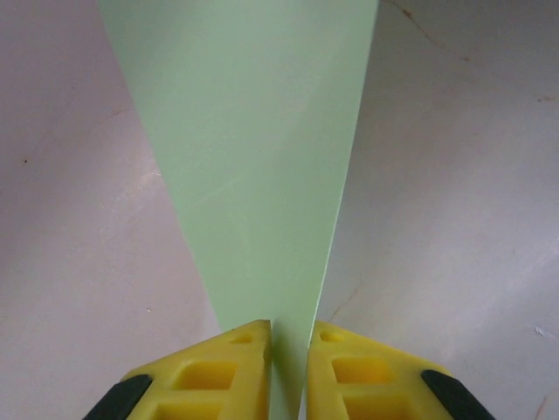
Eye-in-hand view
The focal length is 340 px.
> From where this photo was taken, how far away is pixel column 525, row 385? (Unit: centimeters)
10.1cm
> Depth of pixel column 203, row 84 from the viewer? (Unit: centimeters)
12.2cm
> More than 30cm between the camera and pixel column 149, row 164? (yes/no)
No
> I'd like to know which is nearer the camera: pixel column 498, row 225 or pixel column 93, row 403.
Pixel column 498, row 225
> What is the depth value of pixel column 425, row 55? (Unit: centimeters)
10.8cm
> How far into the scene is pixel column 343, row 231, counting from the camera? (Unit: centimeters)
11.2cm
